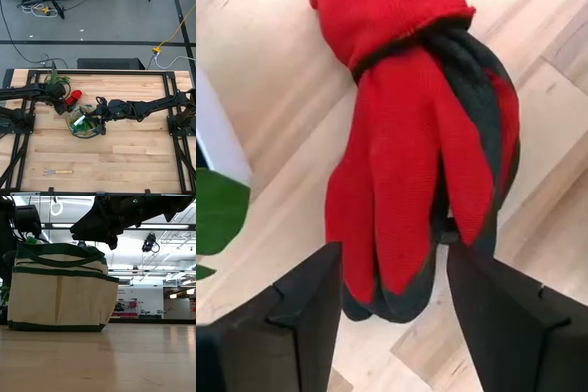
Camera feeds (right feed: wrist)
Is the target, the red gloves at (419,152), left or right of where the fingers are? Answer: I'd say right.
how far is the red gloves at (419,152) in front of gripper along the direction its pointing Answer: Around 3.9 centimetres forward.
